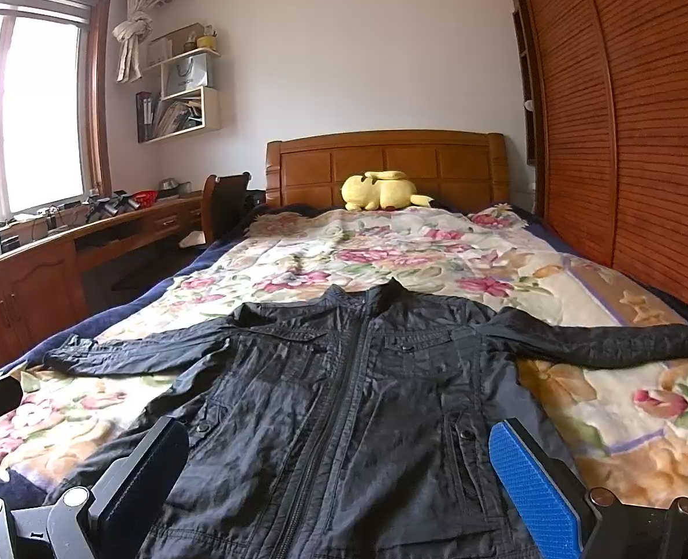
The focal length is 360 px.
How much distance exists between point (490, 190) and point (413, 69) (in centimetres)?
85.5

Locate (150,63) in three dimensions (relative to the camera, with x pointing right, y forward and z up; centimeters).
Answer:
(-130.8, 187.6, 153.7)

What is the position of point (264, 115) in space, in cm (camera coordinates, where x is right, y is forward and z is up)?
(-49.9, 206.5, 105.0)

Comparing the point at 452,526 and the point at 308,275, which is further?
the point at 308,275

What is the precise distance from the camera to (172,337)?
0.63 metres

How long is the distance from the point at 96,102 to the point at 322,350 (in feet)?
6.84

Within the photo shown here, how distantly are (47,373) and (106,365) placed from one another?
162mm

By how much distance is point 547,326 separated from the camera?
21.56 inches

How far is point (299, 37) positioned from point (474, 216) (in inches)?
60.82

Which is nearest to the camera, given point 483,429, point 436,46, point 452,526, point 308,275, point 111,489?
point 111,489

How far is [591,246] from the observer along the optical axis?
109.8 cm

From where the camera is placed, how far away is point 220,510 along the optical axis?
237 millimetres

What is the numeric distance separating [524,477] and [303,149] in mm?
2145

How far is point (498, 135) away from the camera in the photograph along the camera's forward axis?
1.84 metres

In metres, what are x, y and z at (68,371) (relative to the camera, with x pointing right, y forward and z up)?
(-0.537, 0.526, -0.161)

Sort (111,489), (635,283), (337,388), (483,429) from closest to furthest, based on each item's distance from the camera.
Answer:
(111,489) → (483,429) → (337,388) → (635,283)

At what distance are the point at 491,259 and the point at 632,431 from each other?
77.0cm

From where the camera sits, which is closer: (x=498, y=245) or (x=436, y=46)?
(x=498, y=245)

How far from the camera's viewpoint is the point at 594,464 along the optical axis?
0.900 ft

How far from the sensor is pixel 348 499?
25.1 centimetres

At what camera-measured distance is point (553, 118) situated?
1.32 m

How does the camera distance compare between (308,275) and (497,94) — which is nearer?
(308,275)

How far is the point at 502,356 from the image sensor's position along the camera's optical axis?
1.545ft
